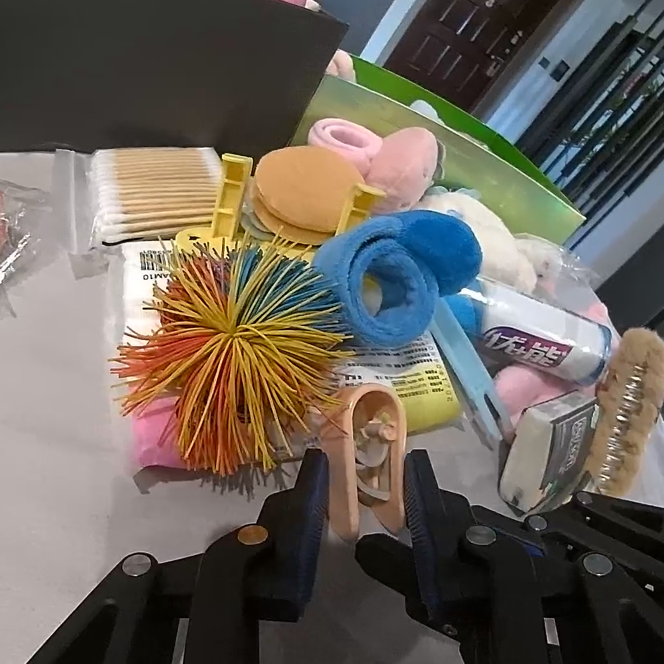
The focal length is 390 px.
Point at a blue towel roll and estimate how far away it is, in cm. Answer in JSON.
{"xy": [397, 283], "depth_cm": 14.2}
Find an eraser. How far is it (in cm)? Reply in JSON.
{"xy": [549, 448], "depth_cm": 14.7}
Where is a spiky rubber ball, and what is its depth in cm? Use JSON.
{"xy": [238, 340], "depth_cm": 9.8}
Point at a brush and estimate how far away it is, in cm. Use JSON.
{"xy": [625, 410], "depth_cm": 18.8}
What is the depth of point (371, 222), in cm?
12.8
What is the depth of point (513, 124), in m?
2.645
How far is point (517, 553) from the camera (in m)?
0.074
